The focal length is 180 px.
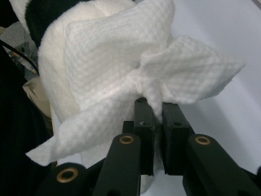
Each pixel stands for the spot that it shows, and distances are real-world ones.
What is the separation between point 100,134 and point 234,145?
5.85 inches

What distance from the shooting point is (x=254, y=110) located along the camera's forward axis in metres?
0.186

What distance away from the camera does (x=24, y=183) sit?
29.9 cm

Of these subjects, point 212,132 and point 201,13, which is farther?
point 201,13

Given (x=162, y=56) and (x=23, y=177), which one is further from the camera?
(x=23, y=177)

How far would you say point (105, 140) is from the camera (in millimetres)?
98

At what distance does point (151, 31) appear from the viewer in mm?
96

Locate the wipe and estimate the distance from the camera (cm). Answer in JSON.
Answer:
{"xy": [126, 61], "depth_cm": 10.2}

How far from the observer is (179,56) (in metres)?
0.091

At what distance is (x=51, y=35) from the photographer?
0.415ft

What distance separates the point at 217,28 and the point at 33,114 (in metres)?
0.355

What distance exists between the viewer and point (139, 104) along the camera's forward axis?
9.7cm

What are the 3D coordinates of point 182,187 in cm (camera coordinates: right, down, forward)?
(5.1, 8.7, 17.1)

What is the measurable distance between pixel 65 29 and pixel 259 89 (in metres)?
0.207

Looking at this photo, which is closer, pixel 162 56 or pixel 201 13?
pixel 162 56

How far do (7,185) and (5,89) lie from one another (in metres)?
0.180

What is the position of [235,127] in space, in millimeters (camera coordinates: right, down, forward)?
(111, 31, 182)

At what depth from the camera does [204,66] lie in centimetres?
9.1
